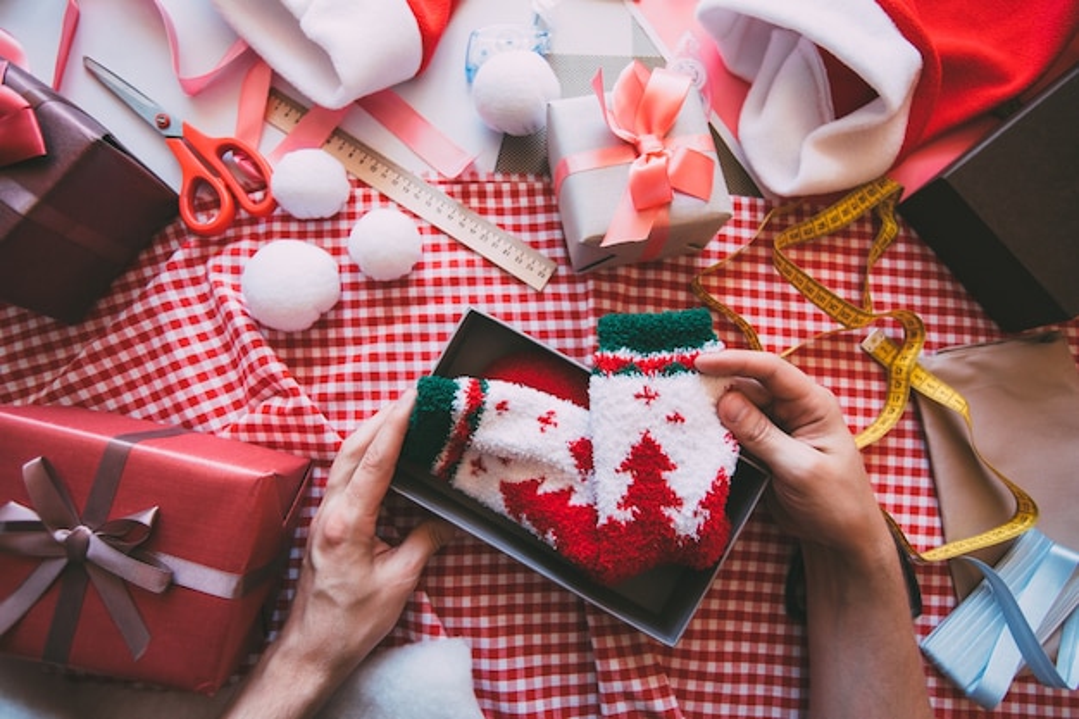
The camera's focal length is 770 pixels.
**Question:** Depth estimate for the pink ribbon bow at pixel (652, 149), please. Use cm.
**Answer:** Looks like 43.5 cm.

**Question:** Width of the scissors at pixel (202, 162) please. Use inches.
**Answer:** About 2.2 in, judging by the image.

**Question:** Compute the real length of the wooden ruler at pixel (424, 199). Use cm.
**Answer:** close to 21.2 cm

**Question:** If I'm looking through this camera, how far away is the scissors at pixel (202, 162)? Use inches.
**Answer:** That's 19.3 in.

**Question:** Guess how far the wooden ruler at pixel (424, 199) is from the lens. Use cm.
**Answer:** Approximately 49.5 cm.

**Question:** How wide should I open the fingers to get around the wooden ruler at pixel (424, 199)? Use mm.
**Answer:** Close to 20 mm.

